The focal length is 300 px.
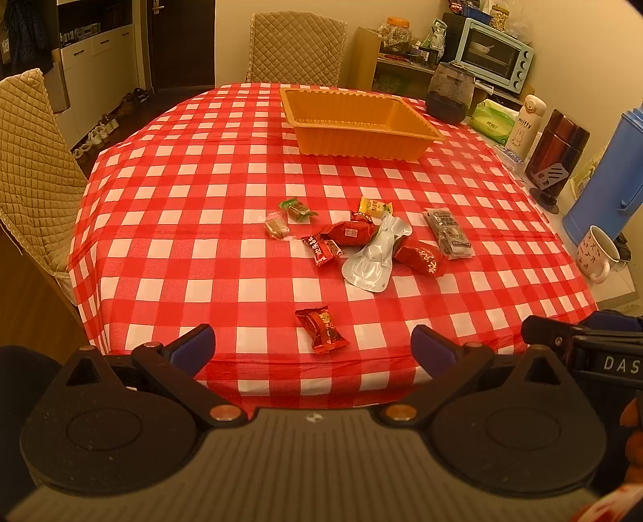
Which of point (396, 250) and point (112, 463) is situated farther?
point (396, 250)

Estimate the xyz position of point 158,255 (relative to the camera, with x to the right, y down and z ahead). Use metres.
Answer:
(-0.177, 0.002, 0.311)

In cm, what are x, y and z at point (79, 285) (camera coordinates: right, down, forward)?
(-34.8, 4.8, 34.5)

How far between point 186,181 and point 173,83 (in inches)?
125.54

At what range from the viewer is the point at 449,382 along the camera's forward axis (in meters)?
0.07

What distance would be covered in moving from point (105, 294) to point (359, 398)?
0.28 m

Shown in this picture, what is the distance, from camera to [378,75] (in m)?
1.40

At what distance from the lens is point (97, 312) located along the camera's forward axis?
307 millimetres

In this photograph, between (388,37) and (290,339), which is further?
(388,37)

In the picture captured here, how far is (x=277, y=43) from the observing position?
1097 mm

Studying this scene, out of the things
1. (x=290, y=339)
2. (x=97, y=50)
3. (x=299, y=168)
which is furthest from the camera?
(x=97, y=50)

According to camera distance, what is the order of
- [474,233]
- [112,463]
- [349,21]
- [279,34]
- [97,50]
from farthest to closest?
1. [97,50]
2. [349,21]
3. [279,34]
4. [474,233]
5. [112,463]

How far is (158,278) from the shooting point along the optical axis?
0.29m

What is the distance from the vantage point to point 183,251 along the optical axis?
31.9cm

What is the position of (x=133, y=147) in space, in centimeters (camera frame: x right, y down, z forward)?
(-33.1, -19.3, 45.3)

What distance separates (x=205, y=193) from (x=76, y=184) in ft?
2.73

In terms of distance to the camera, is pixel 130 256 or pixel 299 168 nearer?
pixel 130 256

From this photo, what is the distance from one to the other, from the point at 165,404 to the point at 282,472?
3.3 cm

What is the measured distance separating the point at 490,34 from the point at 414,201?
4.293ft

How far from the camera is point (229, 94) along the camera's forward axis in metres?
0.66

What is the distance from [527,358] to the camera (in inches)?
2.80

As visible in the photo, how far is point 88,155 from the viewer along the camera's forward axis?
68.67 inches

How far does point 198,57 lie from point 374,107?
2886 millimetres
